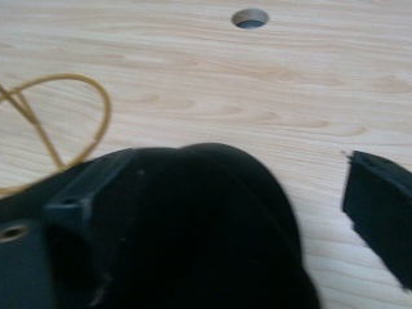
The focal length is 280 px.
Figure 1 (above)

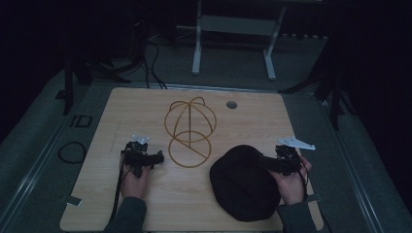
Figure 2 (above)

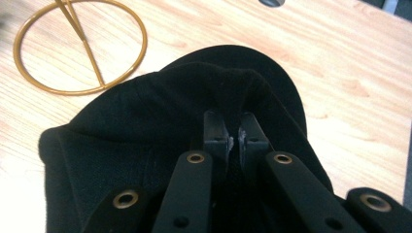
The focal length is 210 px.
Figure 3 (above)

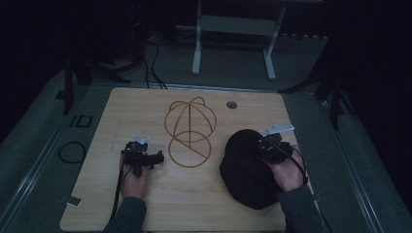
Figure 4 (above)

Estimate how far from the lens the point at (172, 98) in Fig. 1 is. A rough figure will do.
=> 30 centimetres
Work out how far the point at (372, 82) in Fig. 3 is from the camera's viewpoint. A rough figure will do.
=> 30 centimetres
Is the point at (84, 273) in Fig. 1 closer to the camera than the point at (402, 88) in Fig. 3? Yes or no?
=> yes
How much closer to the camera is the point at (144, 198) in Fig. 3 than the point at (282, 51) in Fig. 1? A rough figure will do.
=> 27 centimetres
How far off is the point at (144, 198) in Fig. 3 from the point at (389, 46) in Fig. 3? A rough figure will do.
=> 43 centimetres
